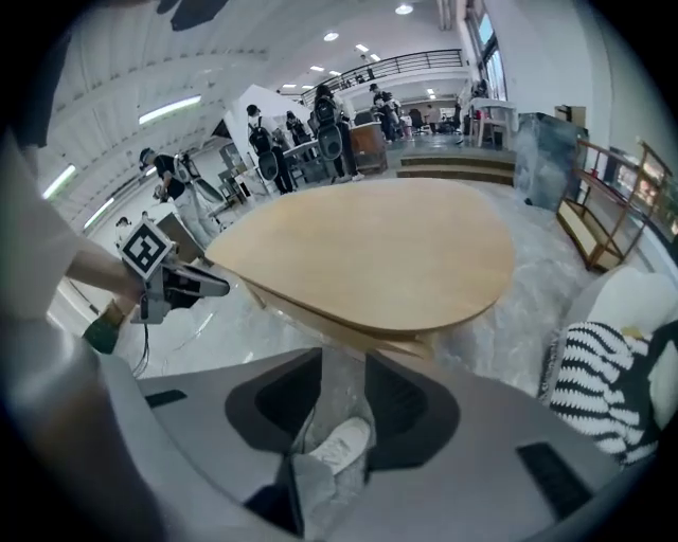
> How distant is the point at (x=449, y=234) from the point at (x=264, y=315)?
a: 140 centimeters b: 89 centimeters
b
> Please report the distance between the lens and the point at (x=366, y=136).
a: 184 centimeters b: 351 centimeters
a
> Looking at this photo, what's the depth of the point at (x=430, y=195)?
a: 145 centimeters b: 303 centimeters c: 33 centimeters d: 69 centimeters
c
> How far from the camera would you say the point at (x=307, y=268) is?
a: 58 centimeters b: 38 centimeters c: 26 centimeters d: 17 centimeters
c
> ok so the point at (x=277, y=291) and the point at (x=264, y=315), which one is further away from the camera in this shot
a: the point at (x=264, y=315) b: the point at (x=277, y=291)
a
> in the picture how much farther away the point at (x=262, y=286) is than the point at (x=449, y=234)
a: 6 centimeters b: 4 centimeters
b
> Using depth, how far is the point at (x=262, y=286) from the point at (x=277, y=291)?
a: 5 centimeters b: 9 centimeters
a
